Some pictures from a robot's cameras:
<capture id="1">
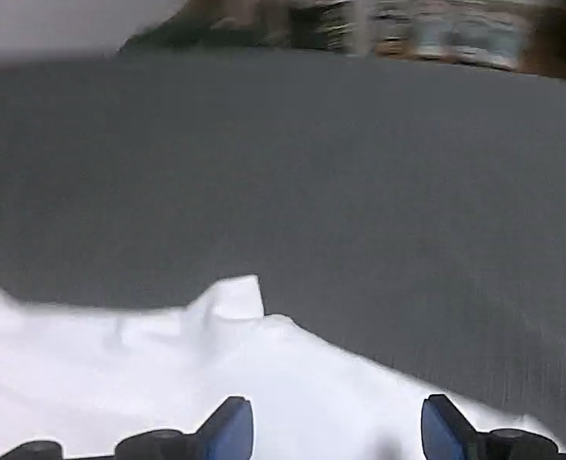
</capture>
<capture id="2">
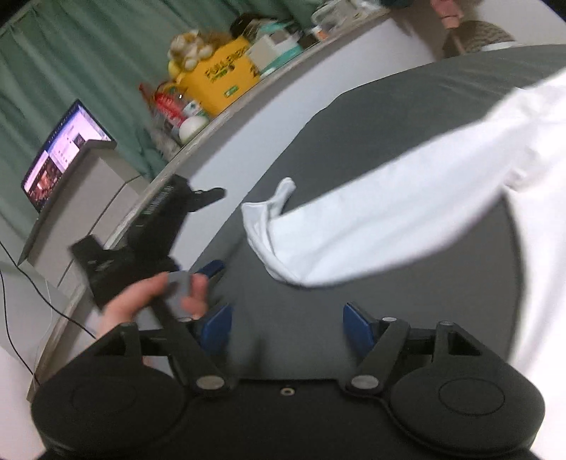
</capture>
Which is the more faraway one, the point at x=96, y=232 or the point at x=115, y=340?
point at x=96, y=232
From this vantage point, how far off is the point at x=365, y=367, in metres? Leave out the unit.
0.064
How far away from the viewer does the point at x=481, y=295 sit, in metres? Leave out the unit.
0.121
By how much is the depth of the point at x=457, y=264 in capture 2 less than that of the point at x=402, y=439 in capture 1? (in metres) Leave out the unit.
0.112
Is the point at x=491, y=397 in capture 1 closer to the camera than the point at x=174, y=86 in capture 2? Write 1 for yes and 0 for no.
1
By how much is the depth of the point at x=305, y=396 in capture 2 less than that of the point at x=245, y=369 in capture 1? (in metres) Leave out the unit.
0.240
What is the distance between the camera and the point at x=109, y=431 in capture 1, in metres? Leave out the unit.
0.272
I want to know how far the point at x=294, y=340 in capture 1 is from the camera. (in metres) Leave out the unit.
0.302
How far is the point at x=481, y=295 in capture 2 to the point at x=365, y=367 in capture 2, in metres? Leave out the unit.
0.108
